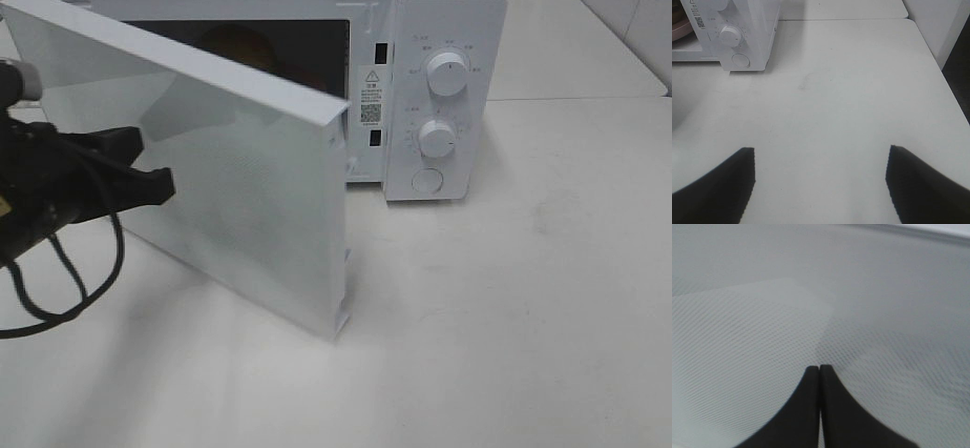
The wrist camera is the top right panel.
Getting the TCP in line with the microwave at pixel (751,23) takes 12cm to the left and 5cm up.
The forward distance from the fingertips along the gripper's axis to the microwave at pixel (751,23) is 36cm.
